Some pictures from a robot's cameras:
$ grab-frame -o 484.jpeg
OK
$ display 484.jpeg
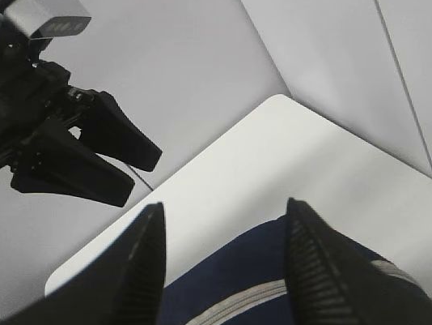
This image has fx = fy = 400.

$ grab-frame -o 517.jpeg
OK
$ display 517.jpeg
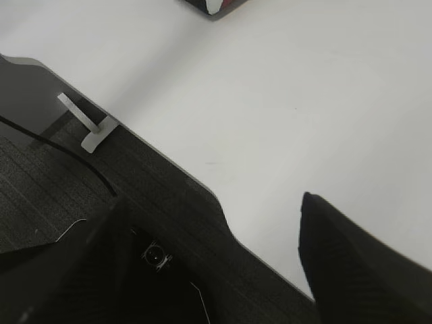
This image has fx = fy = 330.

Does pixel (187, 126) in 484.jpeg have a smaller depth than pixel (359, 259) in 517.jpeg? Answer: nope
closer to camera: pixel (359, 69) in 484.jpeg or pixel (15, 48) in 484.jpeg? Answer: pixel (15, 48) in 484.jpeg
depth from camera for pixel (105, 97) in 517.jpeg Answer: around 414 millimeters
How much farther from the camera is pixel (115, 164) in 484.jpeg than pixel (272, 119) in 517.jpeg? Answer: 385 millimeters
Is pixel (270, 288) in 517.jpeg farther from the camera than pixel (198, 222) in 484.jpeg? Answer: yep
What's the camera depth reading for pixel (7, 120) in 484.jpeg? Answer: around 267 millimeters
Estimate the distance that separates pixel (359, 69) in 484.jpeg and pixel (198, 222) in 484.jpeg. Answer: around 357 millimeters
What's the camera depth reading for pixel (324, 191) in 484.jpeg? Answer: around 557 millimeters
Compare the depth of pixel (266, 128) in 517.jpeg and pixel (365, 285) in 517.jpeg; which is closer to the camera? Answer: pixel (365, 285) in 517.jpeg
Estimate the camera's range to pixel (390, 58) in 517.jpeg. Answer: around 401 millimeters
